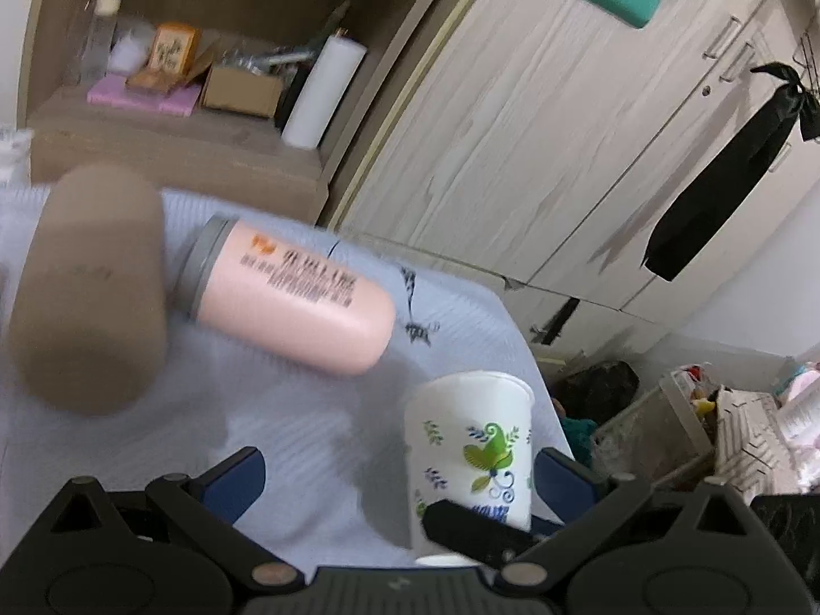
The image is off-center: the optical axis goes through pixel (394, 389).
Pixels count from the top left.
What would the coordinates of the white paper cup be in the camera's reference frame (x right, y down, z forward), in centimeters?
Answer: (3.0, 3.1, 18.1)
